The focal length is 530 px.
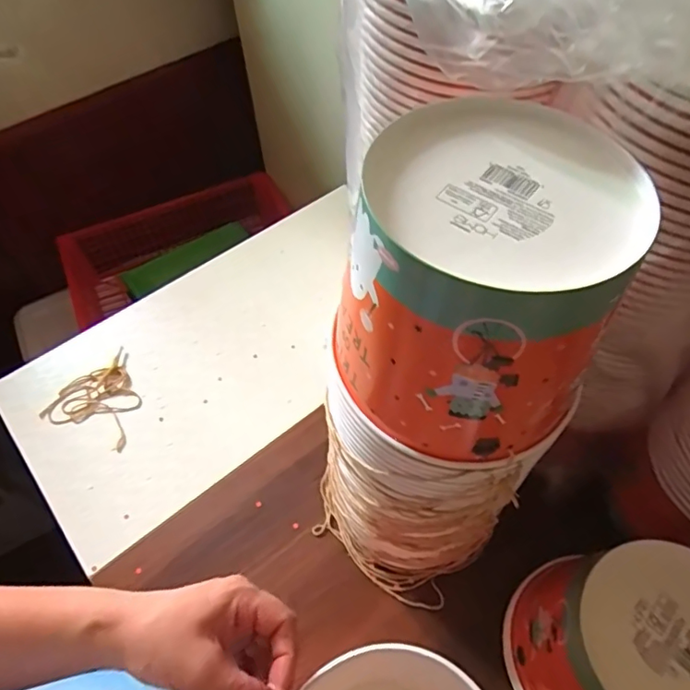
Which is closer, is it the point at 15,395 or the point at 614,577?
the point at 614,577

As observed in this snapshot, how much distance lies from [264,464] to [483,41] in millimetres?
459

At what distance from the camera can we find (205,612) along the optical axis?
330mm

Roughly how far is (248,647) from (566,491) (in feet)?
1.186

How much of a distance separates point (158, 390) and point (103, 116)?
0.628 m

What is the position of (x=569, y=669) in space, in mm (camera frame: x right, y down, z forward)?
(163, 235, 386)

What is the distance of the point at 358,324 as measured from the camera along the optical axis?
28.0 cm

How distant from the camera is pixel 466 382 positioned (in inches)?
9.84

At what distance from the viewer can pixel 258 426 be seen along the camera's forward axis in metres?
0.616

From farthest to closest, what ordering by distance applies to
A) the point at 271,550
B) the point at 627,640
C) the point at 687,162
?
1. the point at 271,550
2. the point at 627,640
3. the point at 687,162

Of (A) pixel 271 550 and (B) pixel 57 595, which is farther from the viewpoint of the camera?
(A) pixel 271 550

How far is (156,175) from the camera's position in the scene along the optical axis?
118.8 centimetres

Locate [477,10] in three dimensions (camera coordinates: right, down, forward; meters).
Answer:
(0.063, -0.159, 0.254)

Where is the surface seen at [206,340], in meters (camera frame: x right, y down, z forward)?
(-0.181, -0.005, 0.695)

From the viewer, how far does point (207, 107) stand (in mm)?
1126

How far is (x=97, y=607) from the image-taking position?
32.9 cm

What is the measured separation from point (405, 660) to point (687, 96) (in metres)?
0.464

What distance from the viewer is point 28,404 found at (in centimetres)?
62.5

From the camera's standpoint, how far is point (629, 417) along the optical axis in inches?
17.61

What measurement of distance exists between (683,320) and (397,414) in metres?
0.196

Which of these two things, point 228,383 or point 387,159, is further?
point 228,383

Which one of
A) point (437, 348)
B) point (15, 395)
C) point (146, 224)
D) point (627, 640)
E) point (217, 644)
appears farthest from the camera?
point (146, 224)

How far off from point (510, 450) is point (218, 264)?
56.1cm
